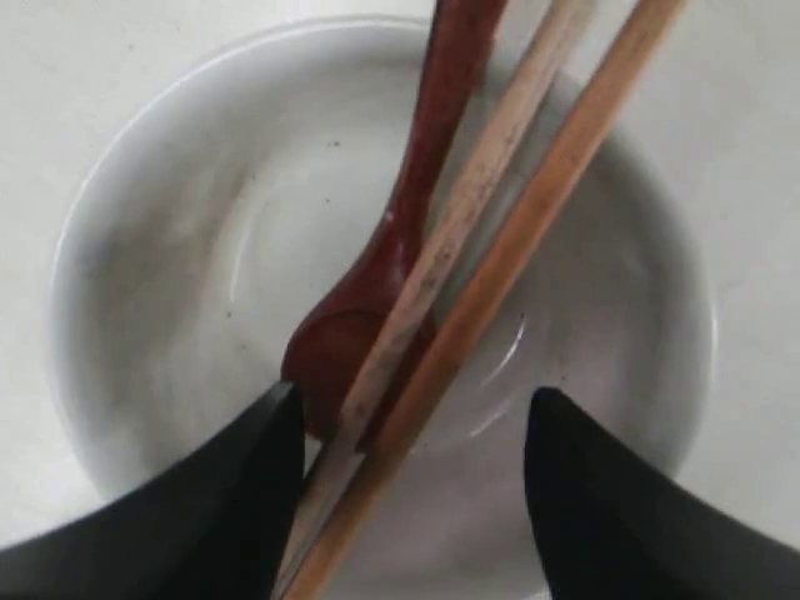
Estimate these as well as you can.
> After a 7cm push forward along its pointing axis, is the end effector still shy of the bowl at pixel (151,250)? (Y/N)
N
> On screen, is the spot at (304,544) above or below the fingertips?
The spot at (304,544) appears below the fingertips in the frame.
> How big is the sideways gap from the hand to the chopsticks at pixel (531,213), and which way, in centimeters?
It's 2.0cm to the right.
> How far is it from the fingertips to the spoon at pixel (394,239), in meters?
About 0.041m from the spoon at pixel (394,239).
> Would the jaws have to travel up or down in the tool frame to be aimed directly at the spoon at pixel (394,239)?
You'd move up.
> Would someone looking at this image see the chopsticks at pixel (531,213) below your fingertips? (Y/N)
N.
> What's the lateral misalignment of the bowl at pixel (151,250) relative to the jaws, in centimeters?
Probably 5.5cm to the left.
